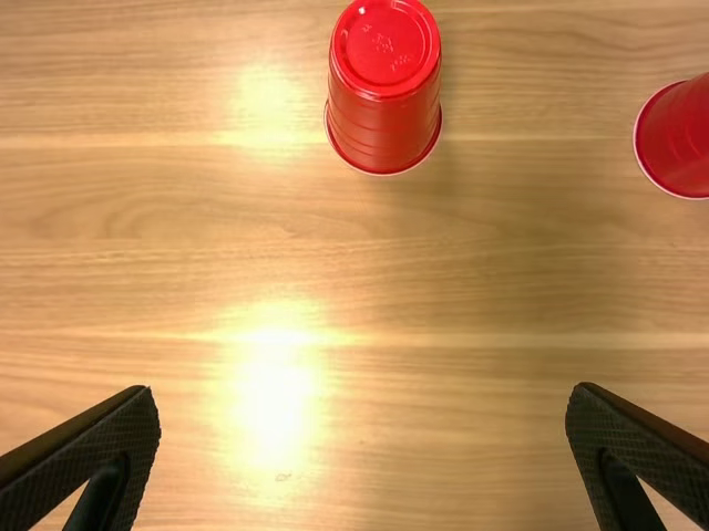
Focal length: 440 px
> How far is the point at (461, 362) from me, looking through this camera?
The point at (461, 362) sits about 34.3 cm away.
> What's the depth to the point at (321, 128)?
The camera is 35.3 cm from the point at (321, 128).
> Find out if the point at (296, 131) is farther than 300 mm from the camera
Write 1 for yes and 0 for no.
1
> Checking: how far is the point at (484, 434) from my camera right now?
The depth is 34.1 cm.
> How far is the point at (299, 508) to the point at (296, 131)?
It comes to 30.4 cm.
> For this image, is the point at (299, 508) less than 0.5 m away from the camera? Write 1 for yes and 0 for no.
1
